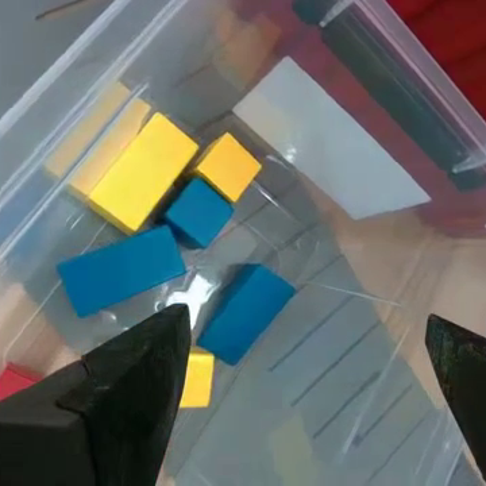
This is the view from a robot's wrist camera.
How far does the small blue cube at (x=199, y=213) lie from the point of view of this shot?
25.8 centimeters
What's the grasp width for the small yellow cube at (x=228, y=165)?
3.3 centimeters
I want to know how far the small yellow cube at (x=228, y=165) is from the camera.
27.0 centimeters
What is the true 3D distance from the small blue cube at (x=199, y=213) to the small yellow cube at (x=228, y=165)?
3.7 centimeters
